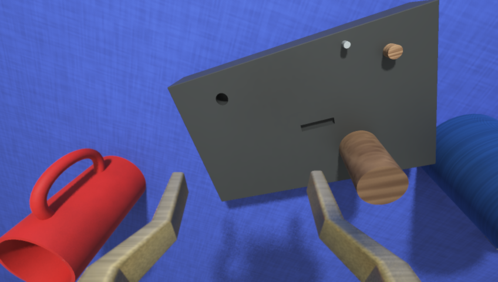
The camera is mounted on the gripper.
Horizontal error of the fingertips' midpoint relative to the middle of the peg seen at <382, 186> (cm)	8.3
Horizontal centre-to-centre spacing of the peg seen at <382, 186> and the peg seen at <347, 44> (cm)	8.2
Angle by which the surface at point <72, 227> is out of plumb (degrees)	0
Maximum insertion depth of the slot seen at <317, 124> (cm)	0.4
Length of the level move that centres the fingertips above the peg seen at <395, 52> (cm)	10.1
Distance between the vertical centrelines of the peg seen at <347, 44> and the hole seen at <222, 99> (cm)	9.5
